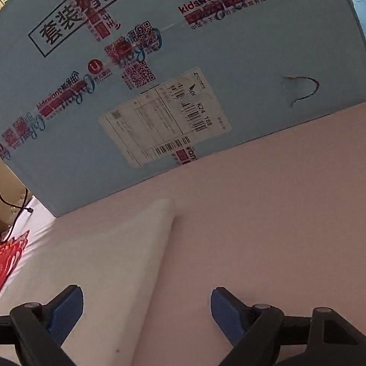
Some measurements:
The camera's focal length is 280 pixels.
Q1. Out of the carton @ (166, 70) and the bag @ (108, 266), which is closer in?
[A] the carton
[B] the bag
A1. B

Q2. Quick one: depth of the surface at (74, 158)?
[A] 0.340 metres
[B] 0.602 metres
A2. A

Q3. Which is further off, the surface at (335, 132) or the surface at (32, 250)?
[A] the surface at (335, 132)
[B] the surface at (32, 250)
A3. B

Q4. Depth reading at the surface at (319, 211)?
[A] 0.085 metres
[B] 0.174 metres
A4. B

